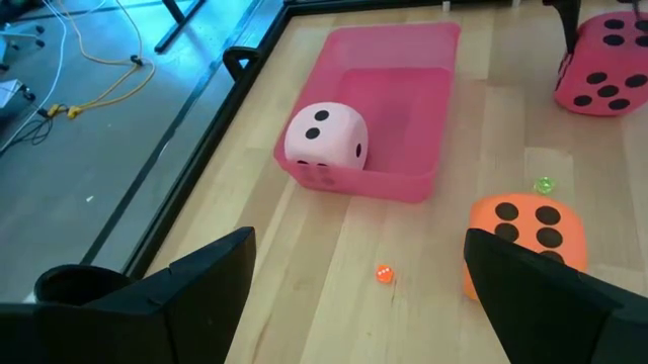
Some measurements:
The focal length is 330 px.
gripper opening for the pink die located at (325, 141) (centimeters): 9.4
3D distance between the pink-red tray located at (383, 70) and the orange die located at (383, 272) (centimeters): 31.6
